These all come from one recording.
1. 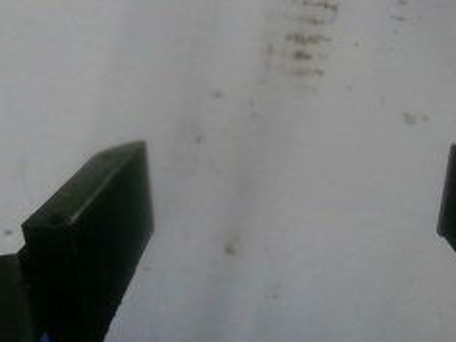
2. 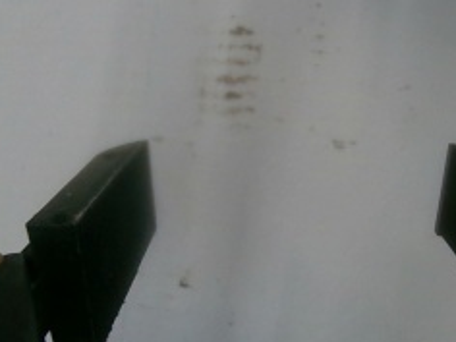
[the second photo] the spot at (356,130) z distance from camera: 281 millimeters
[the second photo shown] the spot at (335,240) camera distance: 285 millimeters
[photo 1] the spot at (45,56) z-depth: 291 millimeters
